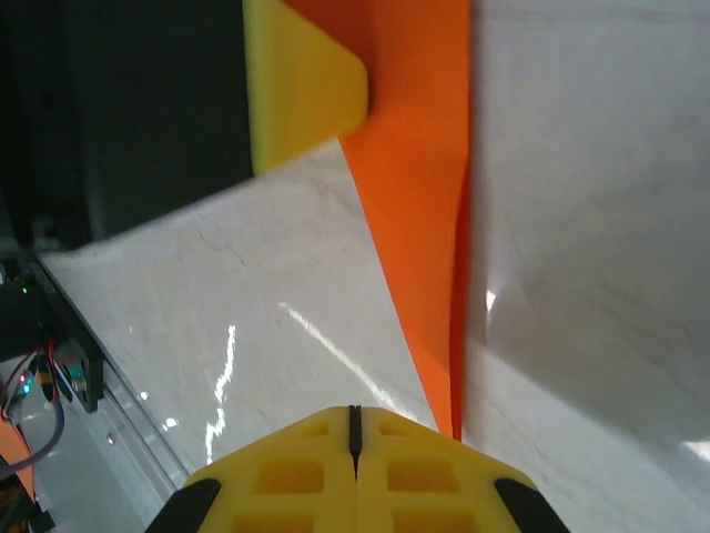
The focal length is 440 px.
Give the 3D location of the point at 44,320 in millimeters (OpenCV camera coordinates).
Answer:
(-245, 42, 347)

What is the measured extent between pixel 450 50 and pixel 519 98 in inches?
0.76

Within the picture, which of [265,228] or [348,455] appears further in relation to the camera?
[265,228]

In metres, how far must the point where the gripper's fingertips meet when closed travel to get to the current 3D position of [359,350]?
0.047

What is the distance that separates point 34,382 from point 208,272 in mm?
312

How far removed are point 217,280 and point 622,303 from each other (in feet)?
0.486

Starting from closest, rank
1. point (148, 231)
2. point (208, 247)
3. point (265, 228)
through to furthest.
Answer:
point (265, 228)
point (208, 247)
point (148, 231)

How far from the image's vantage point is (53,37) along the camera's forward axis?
71mm

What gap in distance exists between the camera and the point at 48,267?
35.9 centimetres

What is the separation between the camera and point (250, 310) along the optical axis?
0.572ft

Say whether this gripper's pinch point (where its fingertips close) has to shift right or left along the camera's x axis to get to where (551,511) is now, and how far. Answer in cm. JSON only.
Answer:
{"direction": "right", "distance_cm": 2.5}

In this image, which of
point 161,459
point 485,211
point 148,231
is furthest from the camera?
point 161,459

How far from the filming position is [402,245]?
11.8 cm

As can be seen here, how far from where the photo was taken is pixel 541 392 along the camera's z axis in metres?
0.102

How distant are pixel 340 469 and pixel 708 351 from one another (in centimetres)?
7.0

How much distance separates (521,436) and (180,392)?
191 mm

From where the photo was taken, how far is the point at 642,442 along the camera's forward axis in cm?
9.0

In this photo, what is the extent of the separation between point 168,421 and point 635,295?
0.256m

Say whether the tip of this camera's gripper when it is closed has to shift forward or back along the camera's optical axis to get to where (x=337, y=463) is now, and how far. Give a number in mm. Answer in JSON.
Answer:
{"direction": "back", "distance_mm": 25}

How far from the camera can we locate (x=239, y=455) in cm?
7.0

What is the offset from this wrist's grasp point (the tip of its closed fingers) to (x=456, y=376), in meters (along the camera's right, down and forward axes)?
(0.027, -0.006, 0.023)

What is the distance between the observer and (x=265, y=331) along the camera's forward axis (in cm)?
17.1

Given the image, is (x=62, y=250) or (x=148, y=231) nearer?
(x=62, y=250)

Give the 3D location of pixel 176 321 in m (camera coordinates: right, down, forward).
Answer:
(-0.088, 0.027, 0.221)

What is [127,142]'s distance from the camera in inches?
3.12

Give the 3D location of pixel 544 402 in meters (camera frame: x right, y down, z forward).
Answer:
(0.046, 0.032, 0.103)
